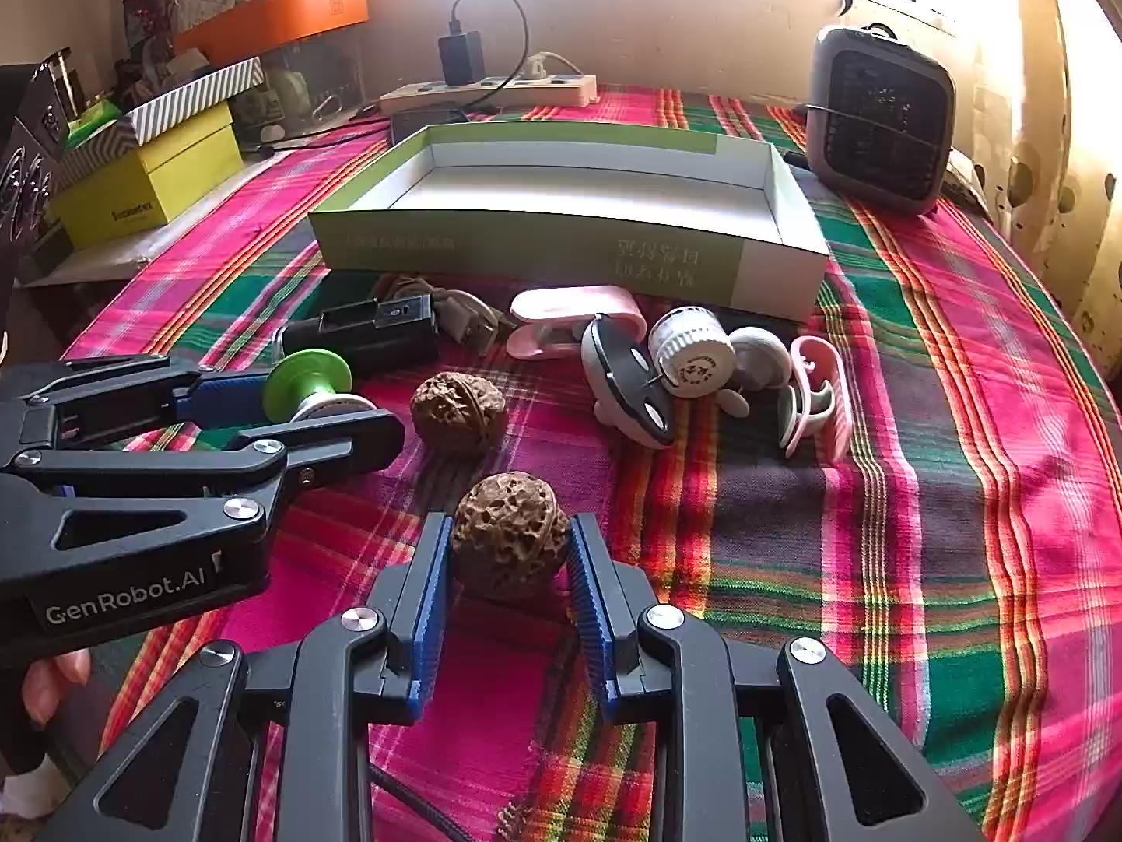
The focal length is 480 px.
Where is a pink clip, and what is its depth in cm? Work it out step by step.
Location: (554, 318)
Endpoints: (572, 287), (578, 354)
Apparent size = √((578 − 572)² + (354 − 287)²) = 67 px
Physical size ≈ 2.4 cm
Depth = focal length × physical size / apparent size = 480 × 2.4 / 67 = 17.2 cm
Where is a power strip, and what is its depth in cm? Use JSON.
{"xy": [558, 90], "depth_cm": 42.5}
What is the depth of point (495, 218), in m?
0.19
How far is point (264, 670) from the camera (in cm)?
6.5
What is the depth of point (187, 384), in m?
0.13
